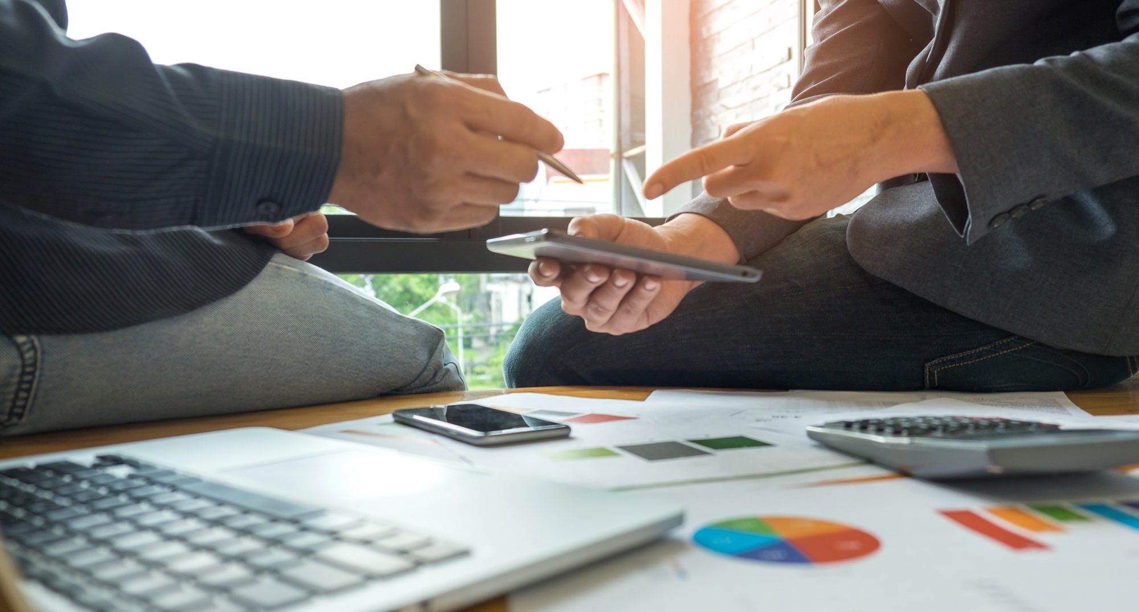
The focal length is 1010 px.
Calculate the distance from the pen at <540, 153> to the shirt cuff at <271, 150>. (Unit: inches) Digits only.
6.5
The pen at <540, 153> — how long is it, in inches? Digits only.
5.3
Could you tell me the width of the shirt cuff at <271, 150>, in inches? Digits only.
3.9
